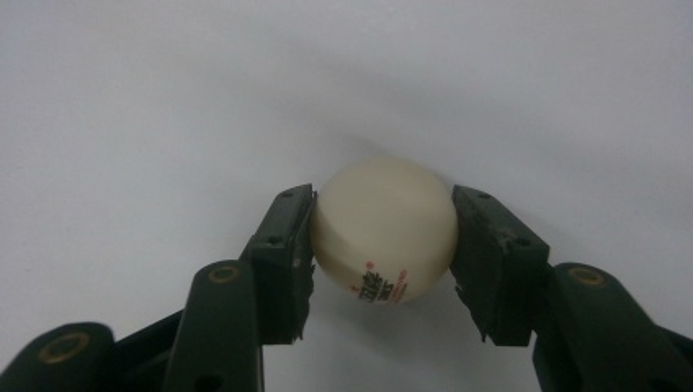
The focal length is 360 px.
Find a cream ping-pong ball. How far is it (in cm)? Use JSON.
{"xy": [383, 219], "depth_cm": 8.5}
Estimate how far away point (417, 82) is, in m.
0.146
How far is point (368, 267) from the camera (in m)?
0.083
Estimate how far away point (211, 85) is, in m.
0.146
